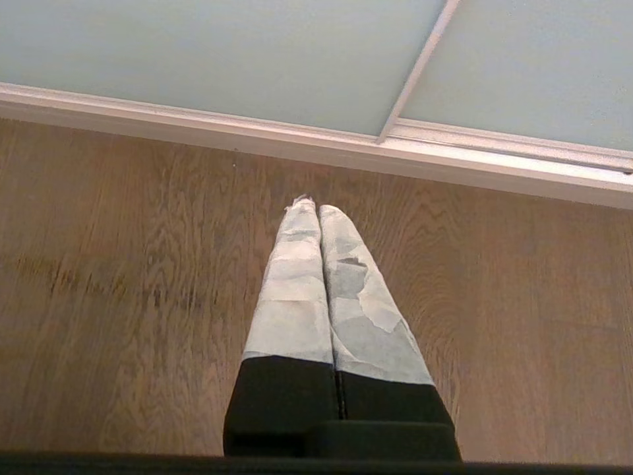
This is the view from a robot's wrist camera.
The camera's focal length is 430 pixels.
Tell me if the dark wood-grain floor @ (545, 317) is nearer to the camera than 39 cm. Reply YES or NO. NO.
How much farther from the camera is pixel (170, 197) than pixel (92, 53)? By about 12.7 cm.
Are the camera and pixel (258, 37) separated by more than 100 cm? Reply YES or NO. NO.
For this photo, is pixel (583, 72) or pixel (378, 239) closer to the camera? Pretty sure it's pixel (583, 72).
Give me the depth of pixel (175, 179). Maybe 70.3 cm.
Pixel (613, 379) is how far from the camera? It's roughly 69.6 cm from the lens.
